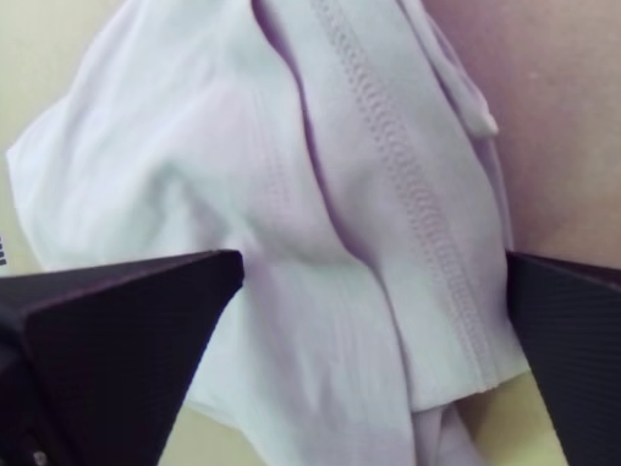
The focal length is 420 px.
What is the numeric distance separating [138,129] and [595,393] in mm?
150

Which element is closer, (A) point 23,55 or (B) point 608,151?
(B) point 608,151

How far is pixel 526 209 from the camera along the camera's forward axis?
10.3 centimetres

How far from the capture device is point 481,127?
8.8 centimetres

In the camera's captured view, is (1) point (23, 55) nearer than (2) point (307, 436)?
No

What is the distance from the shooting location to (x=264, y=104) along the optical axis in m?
0.10

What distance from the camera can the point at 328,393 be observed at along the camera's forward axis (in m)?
0.12

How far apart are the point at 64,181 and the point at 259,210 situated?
0.384 feet

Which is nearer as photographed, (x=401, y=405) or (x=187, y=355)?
(x=187, y=355)

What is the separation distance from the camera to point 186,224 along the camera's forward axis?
130 mm

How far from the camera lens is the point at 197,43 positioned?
115mm

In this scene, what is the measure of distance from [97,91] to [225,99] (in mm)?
75

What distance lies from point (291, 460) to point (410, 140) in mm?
103

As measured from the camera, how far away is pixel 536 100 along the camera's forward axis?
92mm

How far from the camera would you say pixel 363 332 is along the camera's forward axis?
0.362 ft

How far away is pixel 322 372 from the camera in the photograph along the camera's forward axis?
0.12m

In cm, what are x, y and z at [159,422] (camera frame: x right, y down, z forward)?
(-3.2, 4.0, 7.8)

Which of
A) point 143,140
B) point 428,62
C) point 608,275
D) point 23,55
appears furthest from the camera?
point 23,55

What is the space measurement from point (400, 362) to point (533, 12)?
98 mm

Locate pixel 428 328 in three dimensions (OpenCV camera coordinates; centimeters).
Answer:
(2.9, 2.5, 10.3)

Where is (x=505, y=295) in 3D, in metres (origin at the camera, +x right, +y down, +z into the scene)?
(0.049, 0.017, 0.099)

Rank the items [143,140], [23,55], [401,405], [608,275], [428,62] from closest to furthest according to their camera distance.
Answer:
1. [608,275]
2. [428,62]
3. [401,405]
4. [143,140]
5. [23,55]

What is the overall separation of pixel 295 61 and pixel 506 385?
0.12 metres
